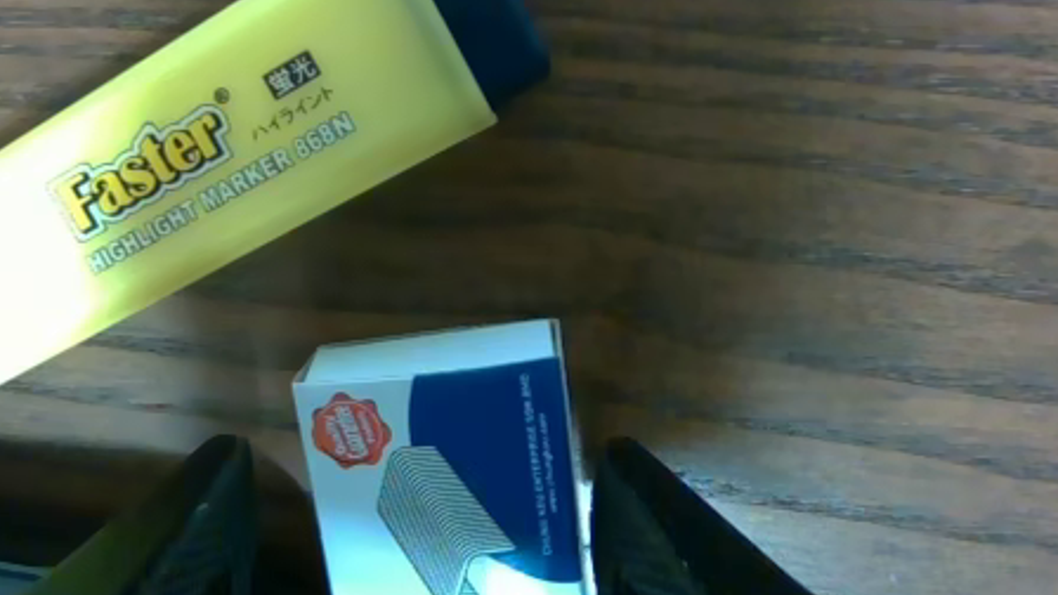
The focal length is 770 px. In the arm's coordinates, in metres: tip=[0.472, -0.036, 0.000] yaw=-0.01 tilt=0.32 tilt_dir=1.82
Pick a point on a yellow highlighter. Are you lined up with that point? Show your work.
Yellow highlighter: at (131, 182)
Going straight down, the gripper lands at: (410, 477)
Error right in the image ≈ -0.031 m
Error up in the image ≈ 0.037 m
Image right, in the arm's axes = (cos(yaw), sin(yaw)) = (cos(-0.01), sin(-0.01)) = (1.000, -0.010)
Image up, in the arm's axes = (-sin(yaw), cos(yaw)) = (0.010, 1.000)
Move = error right * image right + error up * image up = -0.031 * (1.000, -0.010) + 0.037 * (0.010, 1.000) = (-0.031, 0.037) m
Target = tip + move = (0.472, -0.036) + (-0.031, 0.037) = (0.441, 0.001) m
Distance to move = sqrt((-0.031)^2 + 0.037^2) = 0.048 m
Lined up (within 0.02 m)? 0.048 >= 0.02, so no
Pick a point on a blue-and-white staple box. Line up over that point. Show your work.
Blue-and-white staple box: at (440, 468)
Going straight down, the gripper lands at: (410, 477)
Error right in the image ≈ 0.004 m
Error up in the image ≈ 0.005 m
Image right, in the arm's axes = (cos(yaw), sin(yaw)) = (cos(-0.01), sin(-0.01)) = (1.000, -0.010)
Image up, in the arm's axes = (-sin(yaw), cos(yaw)) = (0.010, 1.000)
Move = error right * image right + error up * image up = 0.004 * (1.000, -0.010) + 0.005 * (0.010, 1.000) = (0.004, 0.005) m
Target = tip + move = (0.472, -0.036) + (0.004, 0.005) = (0.476, -0.031) m
Distance to move = sqrt(0.004^2 + 0.005^2) = 0.006 m
Lined up to begin with (within 0.02 m)? 0.006 < 0.02, so yes
